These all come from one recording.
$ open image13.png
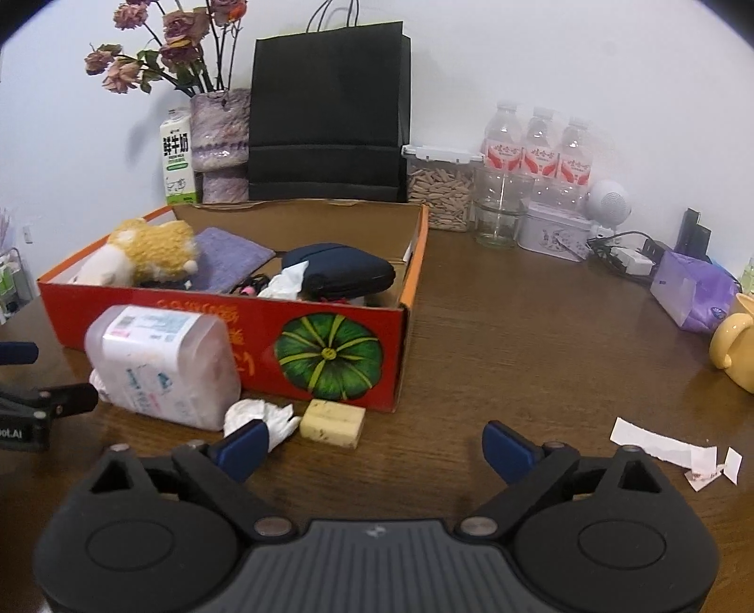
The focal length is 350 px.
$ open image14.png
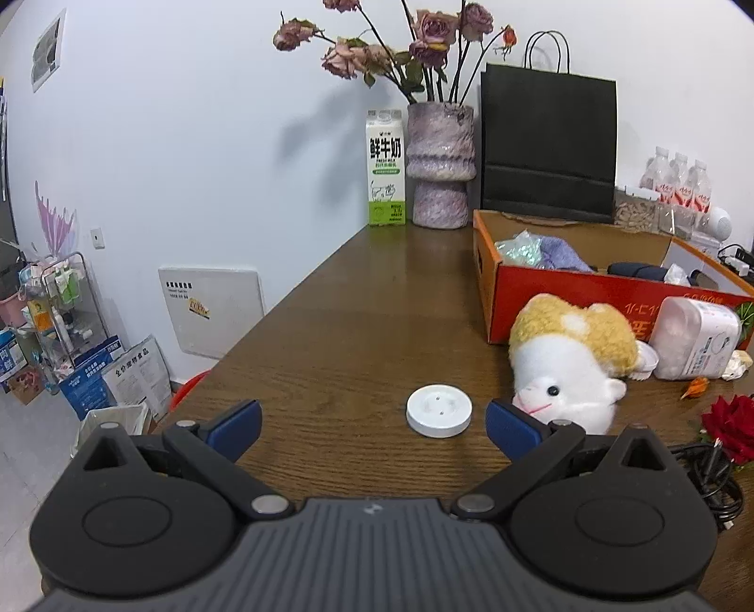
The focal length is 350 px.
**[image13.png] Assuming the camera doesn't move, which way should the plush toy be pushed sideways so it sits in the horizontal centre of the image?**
right

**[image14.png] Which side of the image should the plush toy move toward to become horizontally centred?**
left

